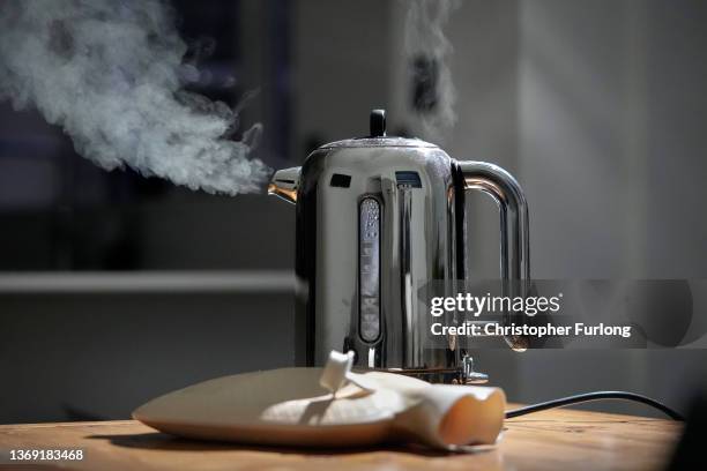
* **distance from camera to the kettle lid @ (x=379, y=136):** 5 feet
* **the kettle handle @ (x=508, y=230) camera distance:** 5 feet
* **the black power cord @ (x=594, y=398) observed depth:** 5 feet
* **the stainless steel kettle @ (x=388, y=248) range from camera:** 5 feet
